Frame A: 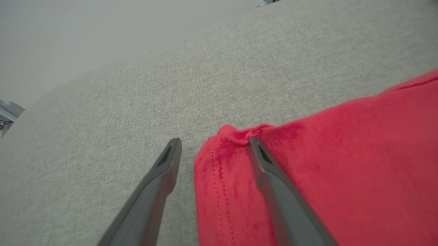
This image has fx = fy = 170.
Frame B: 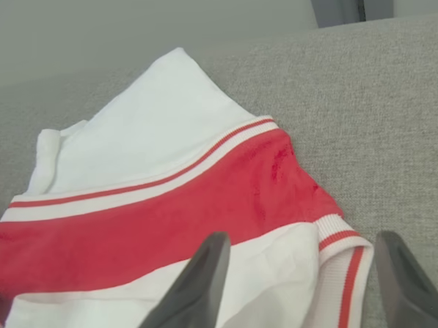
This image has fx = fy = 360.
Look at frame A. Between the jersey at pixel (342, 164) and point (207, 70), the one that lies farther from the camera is point (207, 70).
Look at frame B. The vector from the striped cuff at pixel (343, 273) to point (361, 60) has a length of 128 millimetres.
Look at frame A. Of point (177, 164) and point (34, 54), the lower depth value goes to point (177, 164).
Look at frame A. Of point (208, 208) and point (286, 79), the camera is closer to point (208, 208).
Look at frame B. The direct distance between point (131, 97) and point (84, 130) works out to 36 millimetres.
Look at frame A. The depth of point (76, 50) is 473 millimetres.
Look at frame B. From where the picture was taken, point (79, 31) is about 702 millimetres away.
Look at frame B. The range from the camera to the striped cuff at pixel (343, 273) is 123 millimetres.
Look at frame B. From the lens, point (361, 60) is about 197 millimetres away.
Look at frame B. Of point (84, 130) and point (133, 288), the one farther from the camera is point (84, 130).
